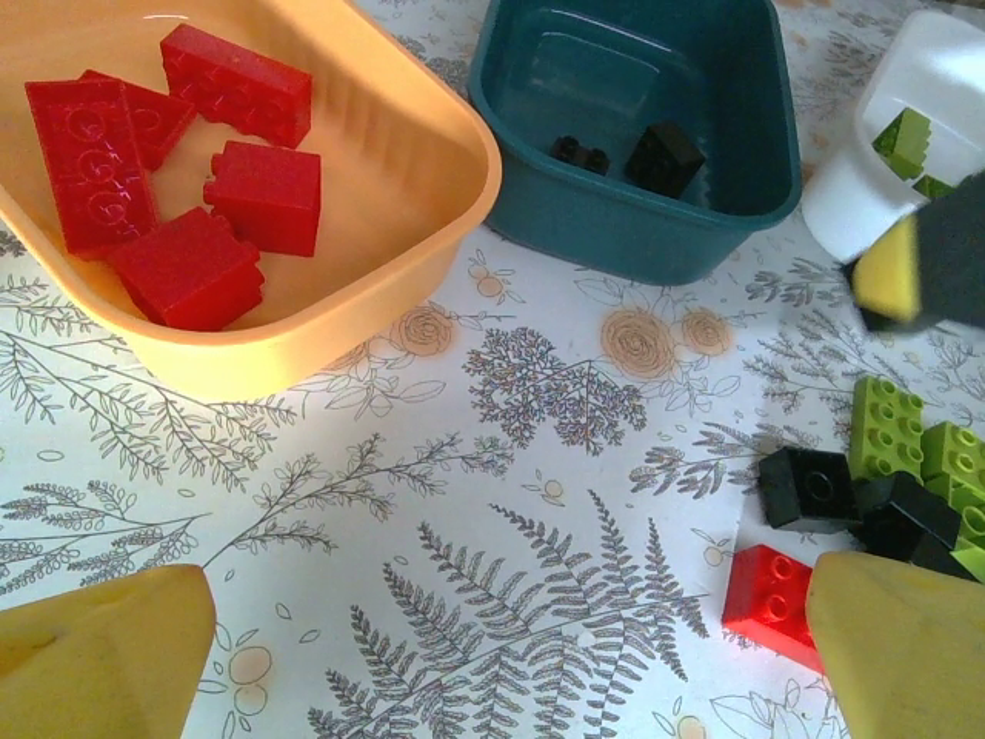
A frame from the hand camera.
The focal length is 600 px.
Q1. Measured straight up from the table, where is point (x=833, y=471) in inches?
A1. 0.9 inches

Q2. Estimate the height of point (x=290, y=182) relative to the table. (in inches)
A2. 1.4 inches

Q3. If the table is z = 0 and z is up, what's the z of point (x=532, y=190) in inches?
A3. 1.8 inches

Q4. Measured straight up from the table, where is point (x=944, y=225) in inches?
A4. 4.9 inches

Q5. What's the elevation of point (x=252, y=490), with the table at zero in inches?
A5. 0.0 inches

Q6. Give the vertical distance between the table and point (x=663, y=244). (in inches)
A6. 1.6 inches

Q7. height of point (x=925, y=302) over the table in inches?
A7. 4.2 inches

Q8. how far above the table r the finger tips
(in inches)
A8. 5.2 inches

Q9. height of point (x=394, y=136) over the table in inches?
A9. 1.1 inches

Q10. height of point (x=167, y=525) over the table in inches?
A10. 0.0 inches

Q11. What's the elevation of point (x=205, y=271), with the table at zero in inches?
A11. 1.4 inches

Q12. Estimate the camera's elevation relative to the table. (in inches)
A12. 8.9 inches

